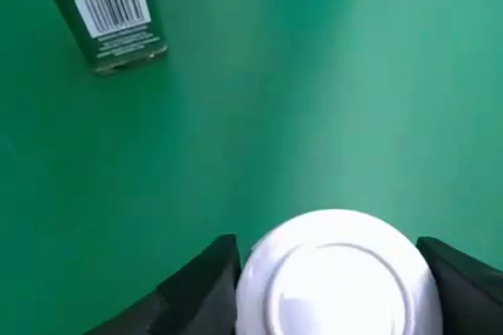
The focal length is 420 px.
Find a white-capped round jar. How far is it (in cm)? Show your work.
Location: (338, 325)
Edge pixels: (238, 312), (439, 312)
Span in the image = 439 − 238 = 201 px
Actual span ≈ 4.3 cm
Depth = focal length × actual span / span in the image = 420 × 4.3 / 201 = 9.0 cm
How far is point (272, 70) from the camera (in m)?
0.248
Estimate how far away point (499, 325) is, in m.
0.069
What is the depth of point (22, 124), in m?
0.219
